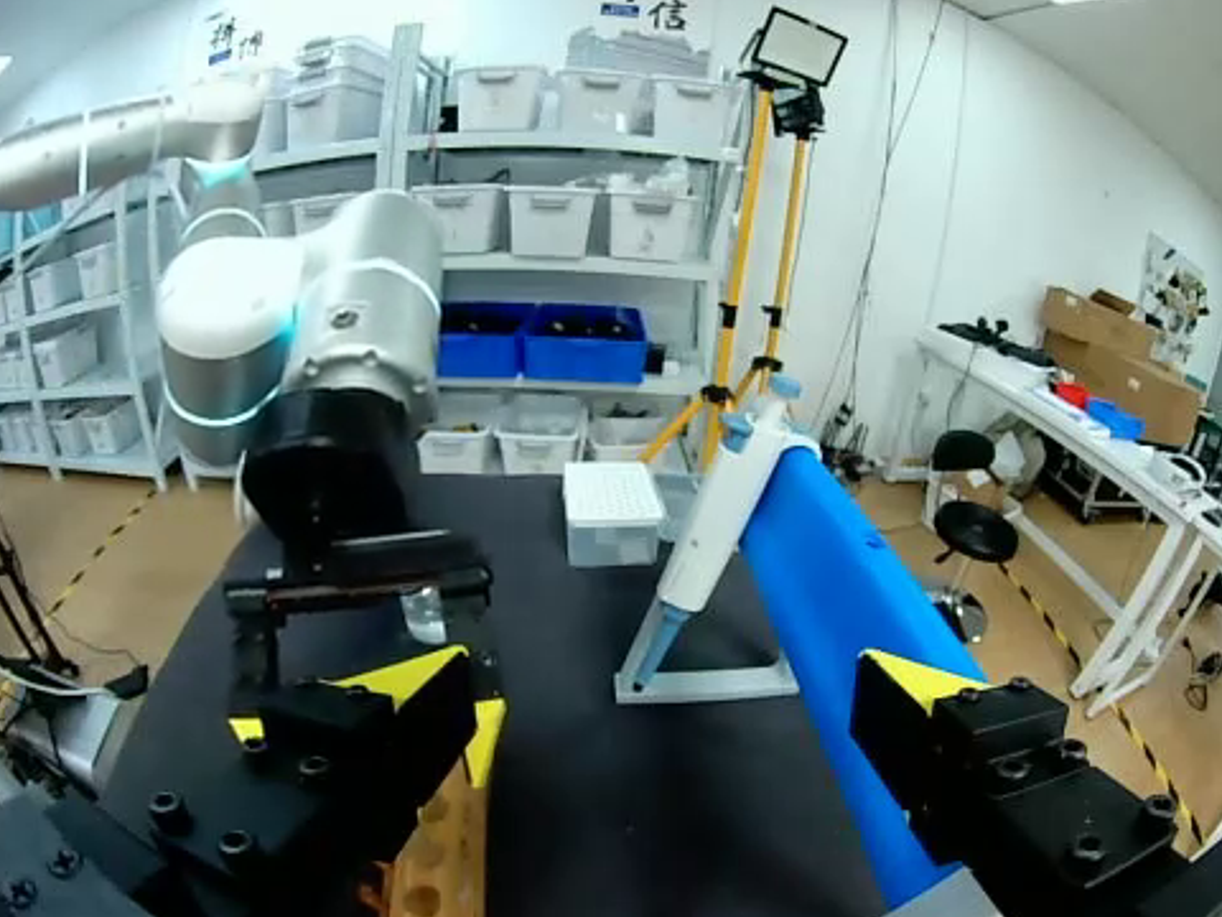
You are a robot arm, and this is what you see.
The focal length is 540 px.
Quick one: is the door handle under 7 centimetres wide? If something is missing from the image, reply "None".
None
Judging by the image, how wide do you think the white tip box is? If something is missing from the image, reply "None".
10.8 centimetres wide.
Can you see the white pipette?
yes
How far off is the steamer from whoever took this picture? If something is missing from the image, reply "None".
None
